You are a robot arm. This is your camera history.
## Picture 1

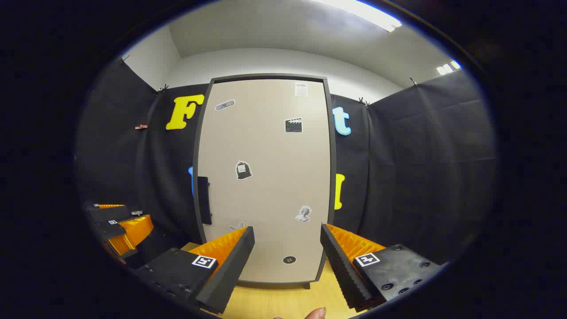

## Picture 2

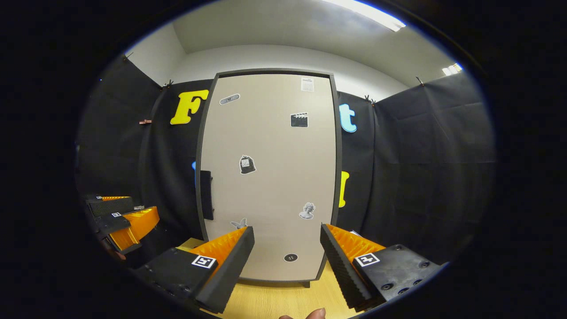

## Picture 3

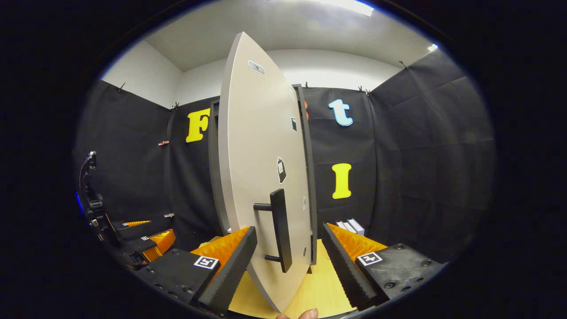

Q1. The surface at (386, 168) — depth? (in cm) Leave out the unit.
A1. 83.8

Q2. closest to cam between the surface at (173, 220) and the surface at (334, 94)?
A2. surface at (173, 220)

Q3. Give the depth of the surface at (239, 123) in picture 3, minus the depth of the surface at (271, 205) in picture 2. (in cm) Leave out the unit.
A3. -18.4

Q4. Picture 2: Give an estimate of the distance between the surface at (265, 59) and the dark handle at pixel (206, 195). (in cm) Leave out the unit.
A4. 153.0

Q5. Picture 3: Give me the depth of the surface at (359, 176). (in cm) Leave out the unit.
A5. 97.3

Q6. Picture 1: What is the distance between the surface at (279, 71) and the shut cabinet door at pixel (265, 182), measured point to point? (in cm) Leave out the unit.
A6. 139.9

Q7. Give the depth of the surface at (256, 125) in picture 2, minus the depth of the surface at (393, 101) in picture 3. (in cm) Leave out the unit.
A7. -34.2

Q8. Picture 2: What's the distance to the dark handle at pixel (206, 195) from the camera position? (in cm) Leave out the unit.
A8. 32.9

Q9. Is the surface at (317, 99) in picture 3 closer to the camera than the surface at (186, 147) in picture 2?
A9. No

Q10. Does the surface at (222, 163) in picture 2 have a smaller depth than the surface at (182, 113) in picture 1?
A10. Yes

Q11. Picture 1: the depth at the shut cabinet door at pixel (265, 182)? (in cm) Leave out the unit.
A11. 34.0

